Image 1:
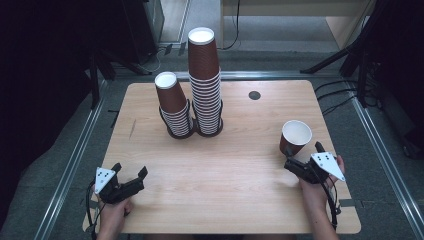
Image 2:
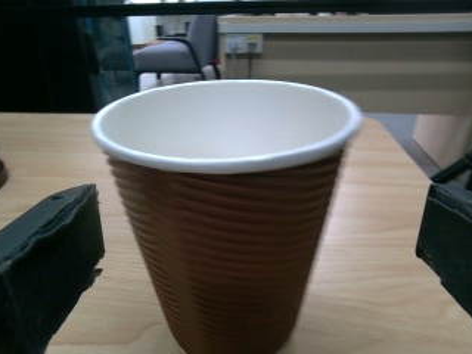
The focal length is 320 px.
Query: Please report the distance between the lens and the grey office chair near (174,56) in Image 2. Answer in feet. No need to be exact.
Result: 10ft
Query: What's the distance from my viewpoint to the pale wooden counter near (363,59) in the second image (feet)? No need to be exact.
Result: 5ft
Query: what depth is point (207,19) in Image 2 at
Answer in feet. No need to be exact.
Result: 10ft
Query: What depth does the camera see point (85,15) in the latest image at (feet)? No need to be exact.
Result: 4ft
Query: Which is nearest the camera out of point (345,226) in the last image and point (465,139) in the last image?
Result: Point (345,226) in the last image
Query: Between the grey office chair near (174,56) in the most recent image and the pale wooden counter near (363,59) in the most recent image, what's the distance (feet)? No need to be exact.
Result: 7ft
